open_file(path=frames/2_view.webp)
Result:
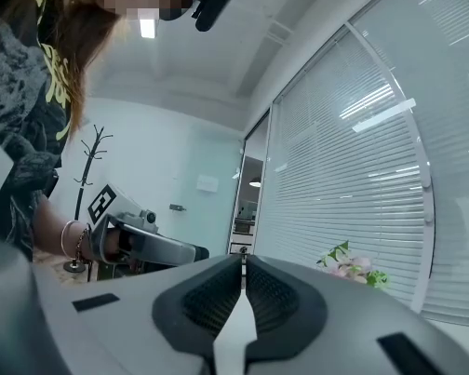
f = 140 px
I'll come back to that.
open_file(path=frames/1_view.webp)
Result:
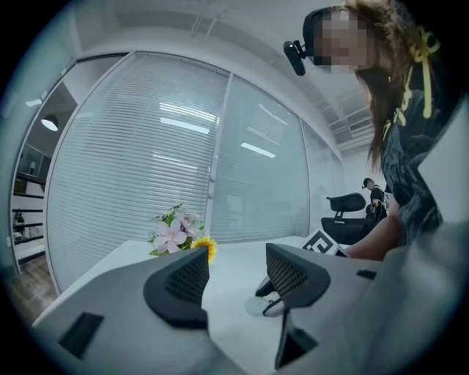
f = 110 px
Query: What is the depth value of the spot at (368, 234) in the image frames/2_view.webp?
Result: 37.2 centimeters
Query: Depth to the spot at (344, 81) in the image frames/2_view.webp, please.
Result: 54.8 centimeters
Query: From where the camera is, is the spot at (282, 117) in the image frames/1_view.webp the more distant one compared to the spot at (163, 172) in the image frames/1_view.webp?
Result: yes
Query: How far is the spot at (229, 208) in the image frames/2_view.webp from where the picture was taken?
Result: 202.7 centimeters
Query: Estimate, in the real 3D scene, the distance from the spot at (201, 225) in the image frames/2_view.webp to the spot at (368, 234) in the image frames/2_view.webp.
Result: 184.0 centimeters
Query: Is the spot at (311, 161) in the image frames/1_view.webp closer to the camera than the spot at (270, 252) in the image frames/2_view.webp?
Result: no
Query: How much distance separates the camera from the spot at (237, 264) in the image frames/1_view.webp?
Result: 41.4 centimeters
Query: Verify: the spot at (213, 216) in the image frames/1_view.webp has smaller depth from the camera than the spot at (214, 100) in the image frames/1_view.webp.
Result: yes
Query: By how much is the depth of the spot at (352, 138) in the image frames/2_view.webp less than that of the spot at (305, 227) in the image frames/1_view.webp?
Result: 50.7 centimeters
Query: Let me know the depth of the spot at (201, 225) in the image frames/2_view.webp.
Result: 190.2 centimeters
